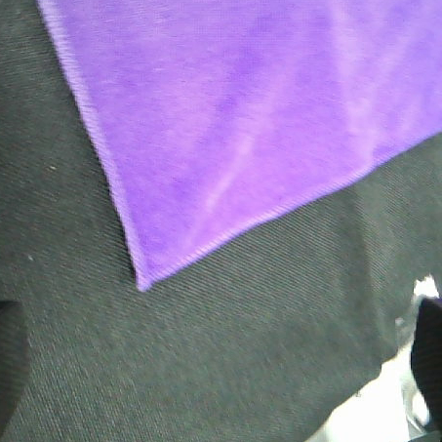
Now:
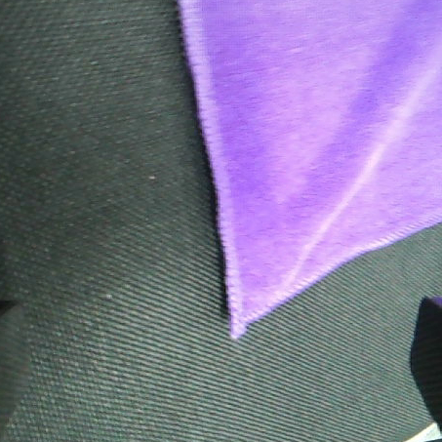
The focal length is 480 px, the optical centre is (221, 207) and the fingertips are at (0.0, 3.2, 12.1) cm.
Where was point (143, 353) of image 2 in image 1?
[67, 305]
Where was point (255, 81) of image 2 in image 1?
[127, 94]
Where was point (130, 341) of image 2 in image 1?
[54, 295]
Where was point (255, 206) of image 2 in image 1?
[145, 187]
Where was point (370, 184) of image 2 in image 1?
[250, 167]
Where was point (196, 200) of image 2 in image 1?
[94, 184]
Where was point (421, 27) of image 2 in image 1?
[265, 43]
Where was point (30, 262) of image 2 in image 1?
out of view
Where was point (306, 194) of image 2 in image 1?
[190, 176]
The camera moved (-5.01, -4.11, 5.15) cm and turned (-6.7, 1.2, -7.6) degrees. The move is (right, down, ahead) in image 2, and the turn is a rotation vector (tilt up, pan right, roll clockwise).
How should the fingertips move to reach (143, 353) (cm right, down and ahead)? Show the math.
In image 1: (67, 305)
Lens distortion: small
Corrected for the turn = (67, 305) rotated by (6.7, -1.2, 7.6) degrees = (50, 227)
Shift in y = 227 - 353 = -126 px
Pixels from centre = 227 - 207 = 20 px
Depth = (focal length × move down - pixels from centre × move ahead) / shift = (480 × (-4.11) - 20 × 5.15) / (-126) = (-1972.8 - 103) / (-126) = -2075.8 / (-126) = 16.5 cm
Right of the camera = (x - centre x) × depth / focal length = (143 - 221) × 16.5 / 480 = -2.7 cm
Down from the camera = (y - centre y) × depth / focal length = (353 - 207) × 16.5 / 480 = 5.0 cm
Offset = (right, down, depth) - fingertips = (-2.7, 5.0, 16.5) - (0.0, 3.2, 12.1) = (-2.7, 1.8, 4.4) cm
Between the fingers? no
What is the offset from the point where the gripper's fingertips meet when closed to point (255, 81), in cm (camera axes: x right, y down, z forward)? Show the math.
In image 1: (127, 94)
Lens distortion: small
Corrected for the turn = (127, 94) rotated by (6.7, -1.2, 7.6) degrees = (133, 20)
Shift in x = 133 - 255 = -122 px
Pixels from centre = 133 - 221 = -88 px
Depth = (focal length × move right - pixels from centre × move ahead) / shift = (480 × (-5.01) - (-88) × 5.15) / (-122) = (-2404.8 - (-453.2)) / (-122) = -1951.6 / (-122) = 16.0 cm
Right of the camera = (x - centre x) × depth / focal length = (255 - 221) × 16.0 / 480 = 1.1 cm
Down from the camera = (y - centre y) × depth / focal length = (81 - 207) × 16.0 / 480 = -4.2 cm
Offset = (right, down, depth) - fingertips = (1.1, -4.2, 16.0) - (0.0, 3.2, 12.1) = (1.1, -7.4, 3.9) cm
Between the fingers? no
